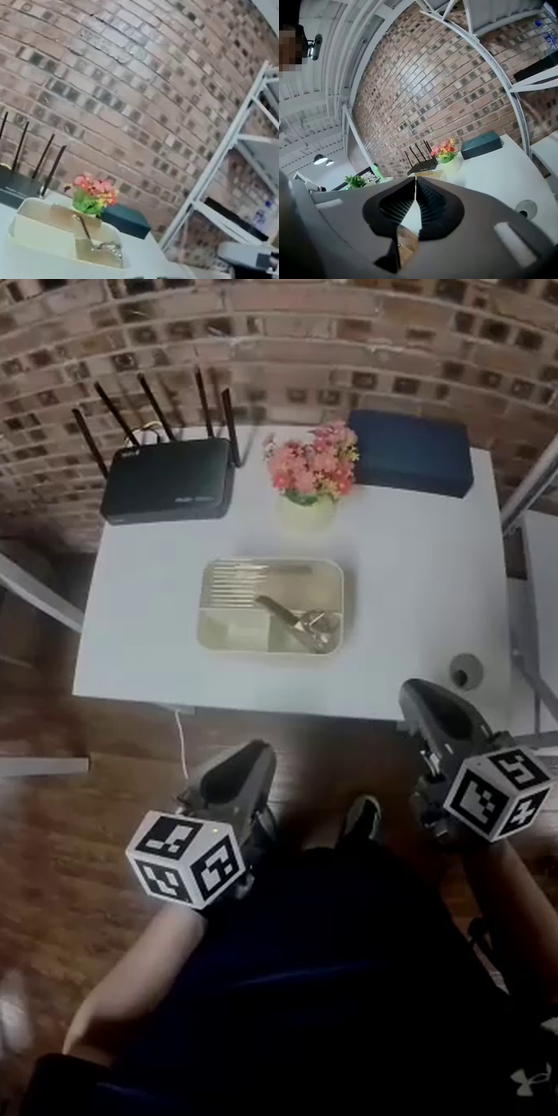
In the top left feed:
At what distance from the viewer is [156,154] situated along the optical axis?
31.01 inches

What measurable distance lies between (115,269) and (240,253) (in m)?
0.186

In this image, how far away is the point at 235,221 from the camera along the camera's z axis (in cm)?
62.8

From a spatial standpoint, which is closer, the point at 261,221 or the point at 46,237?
the point at 46,237

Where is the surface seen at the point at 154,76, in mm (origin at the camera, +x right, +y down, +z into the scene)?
(65, -281, 769)

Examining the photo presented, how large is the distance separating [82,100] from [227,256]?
27.21 inches

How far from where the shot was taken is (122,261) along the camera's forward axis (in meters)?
0.245

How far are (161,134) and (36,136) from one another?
0.532m

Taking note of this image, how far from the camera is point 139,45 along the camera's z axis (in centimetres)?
74.1

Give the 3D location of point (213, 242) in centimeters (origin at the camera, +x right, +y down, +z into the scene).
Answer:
(52.5, 67.9, 94.3)

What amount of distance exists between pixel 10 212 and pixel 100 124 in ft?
1.527

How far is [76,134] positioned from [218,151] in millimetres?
682

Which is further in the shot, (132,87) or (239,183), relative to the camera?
(239,183)

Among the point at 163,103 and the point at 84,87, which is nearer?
the point at 84,87

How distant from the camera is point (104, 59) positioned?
2.305ft

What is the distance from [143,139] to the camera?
2.510 ft

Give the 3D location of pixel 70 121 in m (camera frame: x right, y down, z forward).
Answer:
(-0.272, -0.082, 0.671)

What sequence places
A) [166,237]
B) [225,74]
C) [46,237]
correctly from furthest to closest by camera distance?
[225,74] > [166,237] > [46,237]

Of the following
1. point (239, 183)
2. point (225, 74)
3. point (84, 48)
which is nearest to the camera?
point (84, 48)

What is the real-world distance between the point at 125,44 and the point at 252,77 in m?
0.756

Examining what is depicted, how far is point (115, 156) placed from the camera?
0.730m

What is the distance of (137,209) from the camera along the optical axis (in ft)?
2.531

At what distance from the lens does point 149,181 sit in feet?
2.569
